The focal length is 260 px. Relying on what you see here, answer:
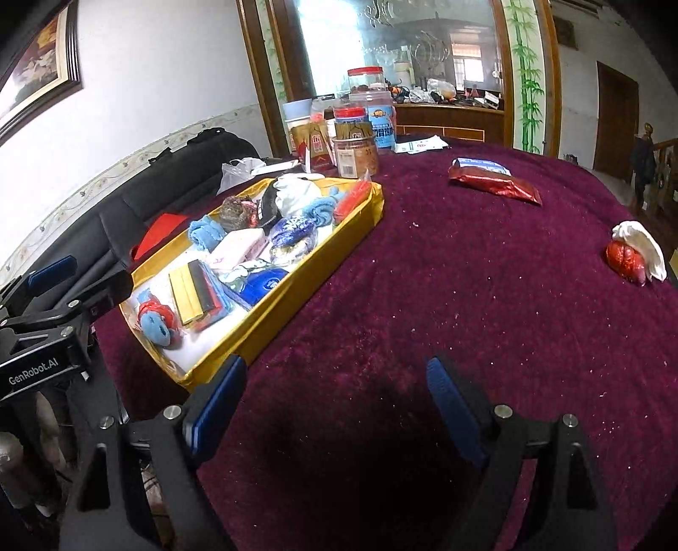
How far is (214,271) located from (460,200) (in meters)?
0.352

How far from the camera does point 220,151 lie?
124.5 centimetres

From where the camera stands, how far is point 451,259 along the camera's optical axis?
252 mm

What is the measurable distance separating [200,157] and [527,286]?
1.508m

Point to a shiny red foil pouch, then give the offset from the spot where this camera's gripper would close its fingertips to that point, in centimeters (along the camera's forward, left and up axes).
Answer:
[495,183], offset (21.8, -25.9, 20.3)

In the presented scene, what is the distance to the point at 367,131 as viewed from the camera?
397 mm

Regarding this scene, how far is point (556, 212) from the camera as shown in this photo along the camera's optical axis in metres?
0.297

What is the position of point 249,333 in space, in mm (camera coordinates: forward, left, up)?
(182, 65, -36)

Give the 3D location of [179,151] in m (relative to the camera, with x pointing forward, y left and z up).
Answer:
(1.118, 0.887, 0.747)

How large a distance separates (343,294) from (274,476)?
162 mm

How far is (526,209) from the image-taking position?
1.024 ft

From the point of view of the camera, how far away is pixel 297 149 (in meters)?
0.510

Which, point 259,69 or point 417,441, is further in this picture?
point 259,69

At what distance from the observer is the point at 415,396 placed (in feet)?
0.510

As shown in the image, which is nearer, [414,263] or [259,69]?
[414,263]

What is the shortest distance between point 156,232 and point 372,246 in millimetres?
952

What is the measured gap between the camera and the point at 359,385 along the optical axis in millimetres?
169

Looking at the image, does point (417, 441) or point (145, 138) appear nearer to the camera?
point (417, 441)
